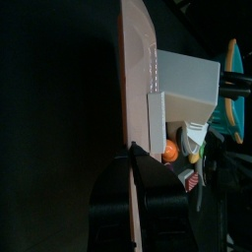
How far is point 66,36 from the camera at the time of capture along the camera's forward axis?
0.195 metres

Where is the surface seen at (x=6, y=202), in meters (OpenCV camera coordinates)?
(-0.122, 0.057, 0.155)

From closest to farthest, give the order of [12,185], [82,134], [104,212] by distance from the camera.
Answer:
[104,212] < [12,185] < [82,134]

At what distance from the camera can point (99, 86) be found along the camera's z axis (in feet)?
0.754

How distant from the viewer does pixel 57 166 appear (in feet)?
0.620

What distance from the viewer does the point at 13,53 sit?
0.158 m

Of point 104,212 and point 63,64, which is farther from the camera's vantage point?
point 63,64

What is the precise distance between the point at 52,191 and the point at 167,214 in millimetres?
160

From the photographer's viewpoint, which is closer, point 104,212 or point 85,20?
point 104,212

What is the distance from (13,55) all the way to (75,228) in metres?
0.172

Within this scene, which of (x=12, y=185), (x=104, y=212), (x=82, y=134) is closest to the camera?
(x=104, y=212)

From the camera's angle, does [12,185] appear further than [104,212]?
Yes

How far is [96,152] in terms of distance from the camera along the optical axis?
0.743ft

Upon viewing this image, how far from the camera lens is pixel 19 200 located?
16.2cm

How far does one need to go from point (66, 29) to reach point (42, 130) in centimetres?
10.0

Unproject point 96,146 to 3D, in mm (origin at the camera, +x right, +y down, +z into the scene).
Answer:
(-44, 21, 228)

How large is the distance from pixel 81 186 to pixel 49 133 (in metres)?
0.069

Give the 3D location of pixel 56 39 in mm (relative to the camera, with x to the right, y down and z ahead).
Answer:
(-85, -81, 186)

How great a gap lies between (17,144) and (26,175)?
0.091ft

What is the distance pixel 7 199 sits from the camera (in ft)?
0.509

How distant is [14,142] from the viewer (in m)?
0.159

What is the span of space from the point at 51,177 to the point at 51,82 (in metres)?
0.086

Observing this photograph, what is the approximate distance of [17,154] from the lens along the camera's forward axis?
161 mm
